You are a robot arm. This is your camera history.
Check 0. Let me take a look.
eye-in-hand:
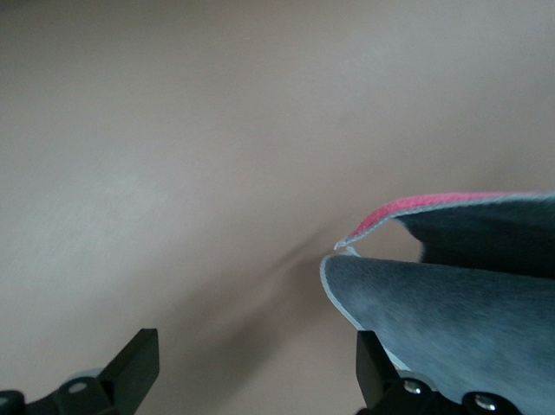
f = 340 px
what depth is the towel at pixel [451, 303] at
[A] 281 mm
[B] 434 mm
[A]

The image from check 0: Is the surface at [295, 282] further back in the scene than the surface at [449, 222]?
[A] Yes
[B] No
[A]

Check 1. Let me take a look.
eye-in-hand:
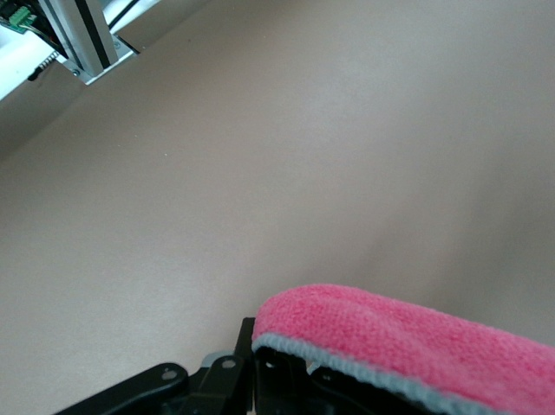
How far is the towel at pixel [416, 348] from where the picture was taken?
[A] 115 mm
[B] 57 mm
[A]

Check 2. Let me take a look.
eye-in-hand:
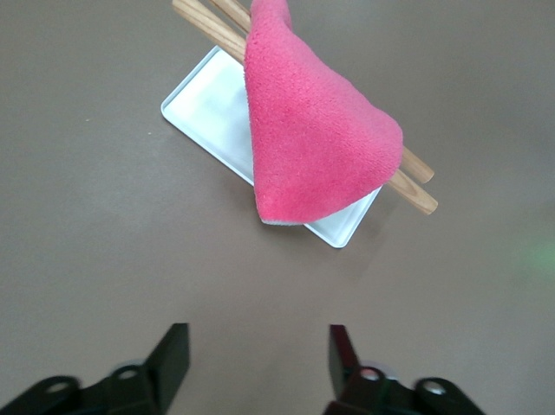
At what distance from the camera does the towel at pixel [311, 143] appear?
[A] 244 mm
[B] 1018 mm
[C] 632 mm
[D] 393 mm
[A]

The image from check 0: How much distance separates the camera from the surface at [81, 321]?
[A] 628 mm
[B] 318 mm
[B]

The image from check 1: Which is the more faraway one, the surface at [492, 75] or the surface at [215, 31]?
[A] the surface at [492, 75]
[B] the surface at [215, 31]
[A]

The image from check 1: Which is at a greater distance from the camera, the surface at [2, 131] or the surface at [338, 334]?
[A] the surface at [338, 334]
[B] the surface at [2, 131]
[B]

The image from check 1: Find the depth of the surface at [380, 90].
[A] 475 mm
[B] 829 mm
[A]

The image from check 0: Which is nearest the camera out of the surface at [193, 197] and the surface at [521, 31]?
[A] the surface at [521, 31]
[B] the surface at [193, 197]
[B]

